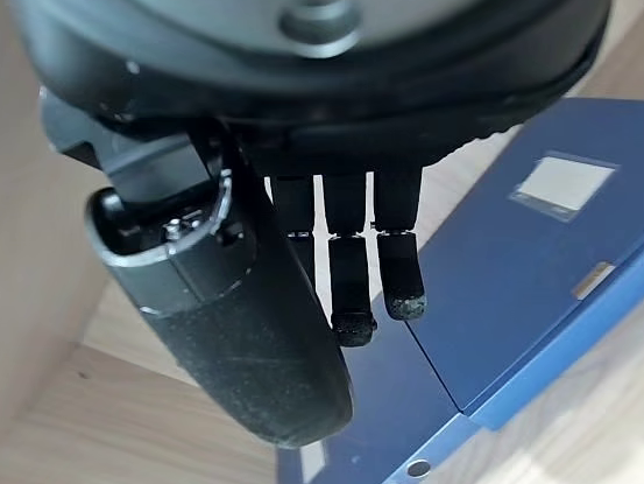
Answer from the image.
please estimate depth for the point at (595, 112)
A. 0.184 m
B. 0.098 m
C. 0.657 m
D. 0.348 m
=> D
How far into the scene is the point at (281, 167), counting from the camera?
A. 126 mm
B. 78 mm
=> B
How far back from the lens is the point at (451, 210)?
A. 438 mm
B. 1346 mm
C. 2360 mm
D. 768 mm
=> A
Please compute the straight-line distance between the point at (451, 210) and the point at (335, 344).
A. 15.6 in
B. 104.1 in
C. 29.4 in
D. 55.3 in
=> A
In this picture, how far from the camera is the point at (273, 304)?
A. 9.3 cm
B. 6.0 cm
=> B
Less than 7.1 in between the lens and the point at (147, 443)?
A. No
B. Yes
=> A
